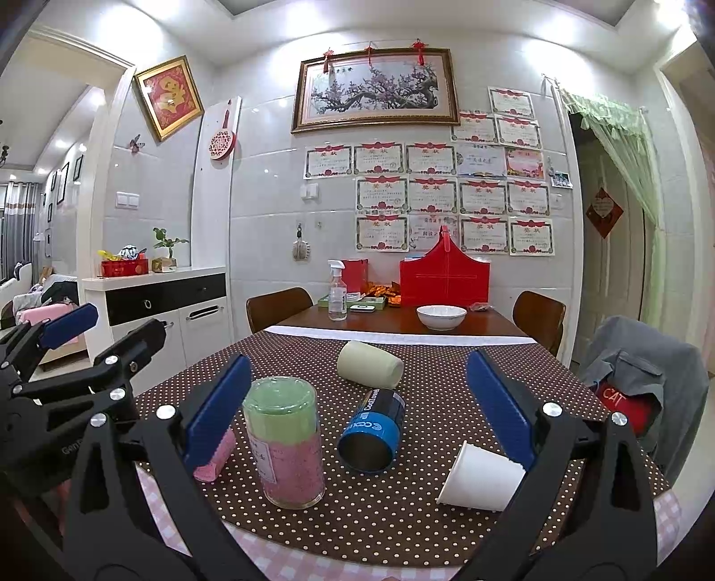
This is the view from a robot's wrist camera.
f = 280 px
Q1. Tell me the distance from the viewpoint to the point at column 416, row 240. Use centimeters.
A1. 141.0

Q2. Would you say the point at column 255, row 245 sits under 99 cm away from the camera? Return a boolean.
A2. false

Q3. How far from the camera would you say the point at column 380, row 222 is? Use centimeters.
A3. 144.1

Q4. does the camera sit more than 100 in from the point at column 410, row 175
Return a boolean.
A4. false

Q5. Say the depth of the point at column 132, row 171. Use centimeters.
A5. 110.9

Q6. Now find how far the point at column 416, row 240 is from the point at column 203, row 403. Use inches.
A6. 55.2

